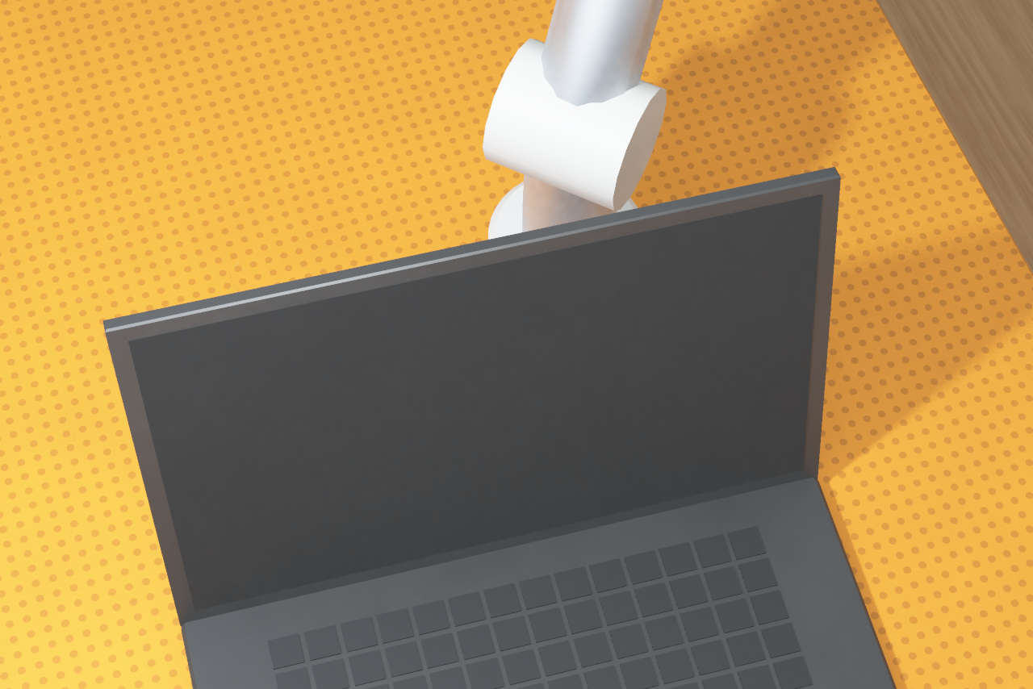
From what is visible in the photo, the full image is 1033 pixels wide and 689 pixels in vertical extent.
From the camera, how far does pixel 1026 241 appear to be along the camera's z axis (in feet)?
7.10

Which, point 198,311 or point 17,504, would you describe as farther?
point 17,504

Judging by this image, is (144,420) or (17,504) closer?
(144,420)

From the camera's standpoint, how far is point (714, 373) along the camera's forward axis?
3.542 ft

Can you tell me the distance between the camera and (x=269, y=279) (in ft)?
4.04

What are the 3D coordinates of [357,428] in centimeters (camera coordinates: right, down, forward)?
(-7.7, 4.1, 104.1)

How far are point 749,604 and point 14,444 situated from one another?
0.41 m

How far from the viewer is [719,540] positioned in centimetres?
113.6

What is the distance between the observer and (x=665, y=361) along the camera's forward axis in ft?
3.49

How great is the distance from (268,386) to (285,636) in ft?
0.54

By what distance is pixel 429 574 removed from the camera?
1.12m

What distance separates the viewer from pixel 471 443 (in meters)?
1.07

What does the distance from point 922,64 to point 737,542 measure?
1251mm

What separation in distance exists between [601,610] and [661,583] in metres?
0.04

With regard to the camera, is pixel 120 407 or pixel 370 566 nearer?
pixel 370 566

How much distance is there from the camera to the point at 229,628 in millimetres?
1107

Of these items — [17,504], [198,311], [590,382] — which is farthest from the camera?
[17,504]

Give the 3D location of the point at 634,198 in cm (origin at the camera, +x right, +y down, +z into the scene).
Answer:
(6.9, -8.6, 126.3)

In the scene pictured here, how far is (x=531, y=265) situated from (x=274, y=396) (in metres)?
0.14

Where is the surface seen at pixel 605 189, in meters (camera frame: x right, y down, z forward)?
(0.045, -0.079, 1.096)

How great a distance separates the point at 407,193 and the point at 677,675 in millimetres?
339

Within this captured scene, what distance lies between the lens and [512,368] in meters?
1.04

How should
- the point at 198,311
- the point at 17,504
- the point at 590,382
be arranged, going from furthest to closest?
the point at 17,504
the point at 590,382
the point at 198,311
